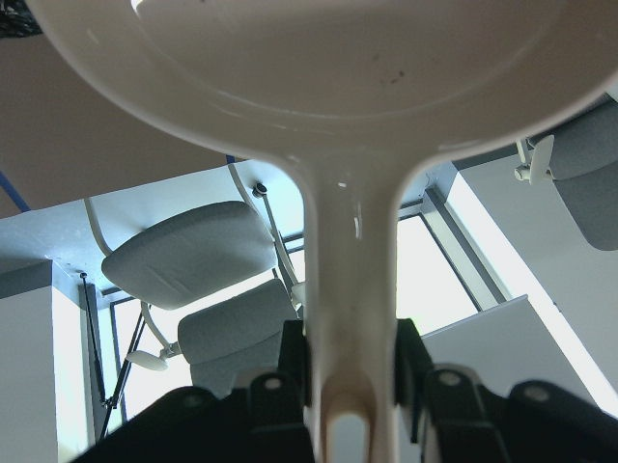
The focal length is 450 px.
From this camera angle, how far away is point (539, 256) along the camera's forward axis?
1799mm

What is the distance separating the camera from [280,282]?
1.623 meters

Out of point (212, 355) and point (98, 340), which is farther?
point (98, 340)

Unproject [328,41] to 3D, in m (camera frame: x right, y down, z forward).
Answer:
(0.005, -0.074, 0.177)

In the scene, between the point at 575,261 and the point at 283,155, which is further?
the point at 575,261

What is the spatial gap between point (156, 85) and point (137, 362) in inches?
53.13

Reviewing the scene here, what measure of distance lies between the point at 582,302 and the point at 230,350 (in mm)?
1302

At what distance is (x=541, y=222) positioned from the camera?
74.01 inches

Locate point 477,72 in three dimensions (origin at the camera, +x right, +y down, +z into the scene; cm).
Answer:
(6.3, -6.1, 17.5)

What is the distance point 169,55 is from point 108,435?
0.438 feet

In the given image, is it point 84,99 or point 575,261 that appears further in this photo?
point 575,261

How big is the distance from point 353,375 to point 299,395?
3.4 cm

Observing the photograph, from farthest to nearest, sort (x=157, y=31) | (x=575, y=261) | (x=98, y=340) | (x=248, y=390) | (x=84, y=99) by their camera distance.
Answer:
(x=98, y=340) > (x=575, y=261) > (x=84, y=99) > (x=157, y=31) > (x=248, y=390)

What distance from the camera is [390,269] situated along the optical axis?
13.5 cm

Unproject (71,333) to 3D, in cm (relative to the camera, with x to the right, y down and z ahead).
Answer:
(-95.3, 40.1, 175.5)

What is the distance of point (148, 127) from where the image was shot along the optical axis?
1.604 feet

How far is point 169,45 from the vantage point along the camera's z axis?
16.8 centimetres

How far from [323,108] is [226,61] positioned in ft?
0.135

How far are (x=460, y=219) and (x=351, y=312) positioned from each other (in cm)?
223.4

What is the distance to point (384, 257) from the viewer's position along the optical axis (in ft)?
0.441

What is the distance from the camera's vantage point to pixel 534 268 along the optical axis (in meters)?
1.773

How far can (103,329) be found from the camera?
2002 mm

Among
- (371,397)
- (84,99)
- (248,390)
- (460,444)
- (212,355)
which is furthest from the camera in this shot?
(212,355)
